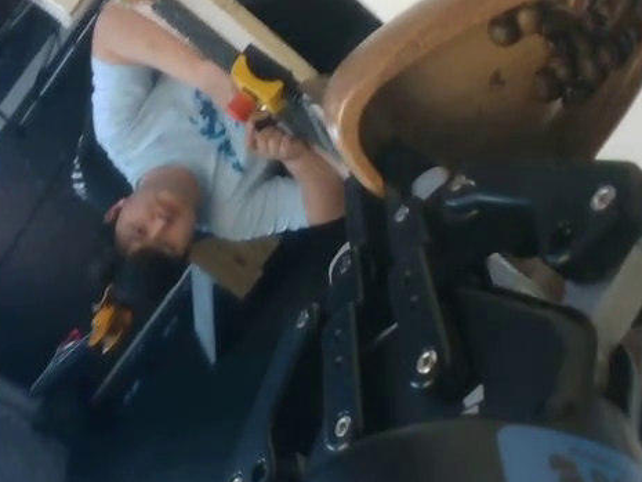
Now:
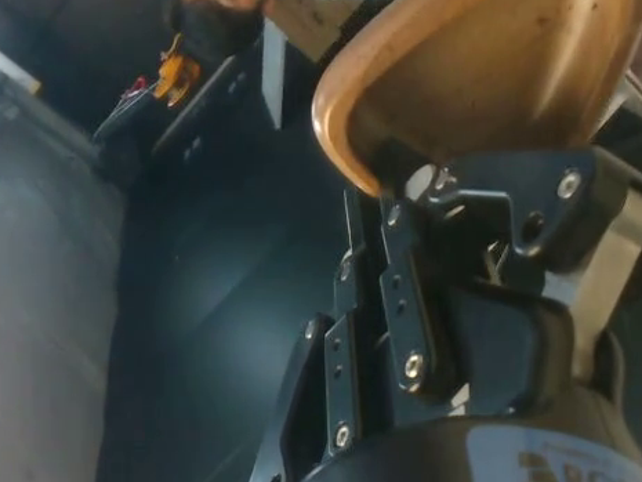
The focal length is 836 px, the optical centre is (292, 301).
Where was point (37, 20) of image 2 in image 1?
out of view
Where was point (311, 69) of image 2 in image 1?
[239, 306]
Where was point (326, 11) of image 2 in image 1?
[246, 253]
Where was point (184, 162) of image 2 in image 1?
[124, 406]
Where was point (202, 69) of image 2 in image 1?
[134, 315]
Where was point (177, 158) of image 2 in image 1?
[117, 403]
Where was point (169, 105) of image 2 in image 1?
[103, 352]
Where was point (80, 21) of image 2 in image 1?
[14, 285]
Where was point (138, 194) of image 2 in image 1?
[79, 444]
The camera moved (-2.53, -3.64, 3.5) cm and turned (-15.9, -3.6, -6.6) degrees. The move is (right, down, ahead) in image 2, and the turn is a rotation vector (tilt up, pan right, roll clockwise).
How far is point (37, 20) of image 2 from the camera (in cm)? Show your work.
Same point in image 1: out of view, so can't triangulate
Depth ≈ 364.4 cm
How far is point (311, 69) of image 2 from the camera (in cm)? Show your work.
Same point in image 1: (239, 306)
Lens distortion: small
Corrected for the turn = (239, 306) rotated by (15.9, 3.6, 6.6) degrees = (304, 66)
Disparity in x = 304 - 311 = -7 px, too small to triangulate
Depth ≈ 313.3 cm
